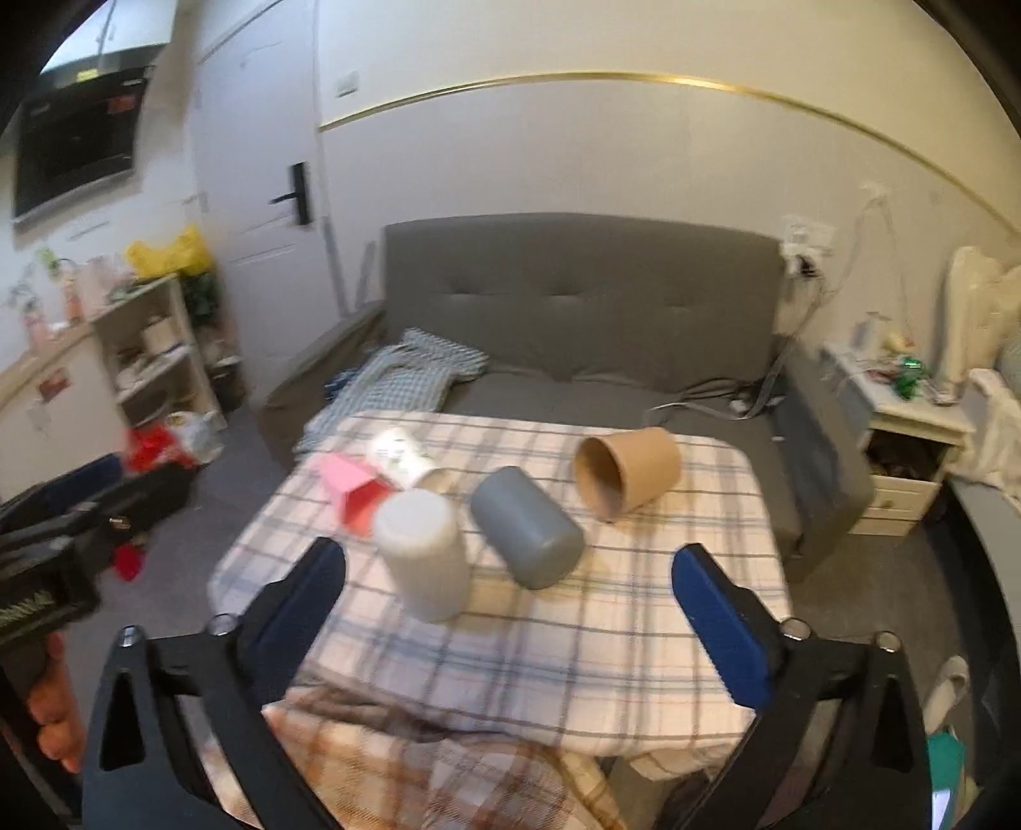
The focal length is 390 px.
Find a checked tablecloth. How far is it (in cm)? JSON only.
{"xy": [575, 639], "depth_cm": 28.5}
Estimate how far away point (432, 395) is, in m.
0.947
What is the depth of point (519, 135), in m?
0.878
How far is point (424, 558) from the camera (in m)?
0.259
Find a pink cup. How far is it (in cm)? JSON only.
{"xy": [351, 489], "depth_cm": 36.1}
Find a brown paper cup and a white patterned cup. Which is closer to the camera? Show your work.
Brown paper cup: at (629, 470), depth: about 34.8 cm
White patterned cup: at (402, 456), depth: about 40.6 cm
Depths: 34.8 < 40.6
Closer: brown paper cup
